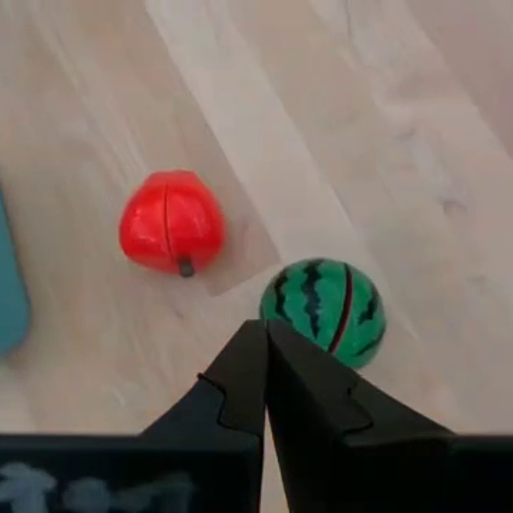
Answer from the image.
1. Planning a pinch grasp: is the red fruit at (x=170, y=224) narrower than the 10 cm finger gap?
yes
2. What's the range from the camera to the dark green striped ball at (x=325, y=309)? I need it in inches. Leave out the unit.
8.2
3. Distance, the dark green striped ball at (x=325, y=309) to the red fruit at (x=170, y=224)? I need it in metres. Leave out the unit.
0.088
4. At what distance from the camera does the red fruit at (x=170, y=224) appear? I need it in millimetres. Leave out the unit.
237
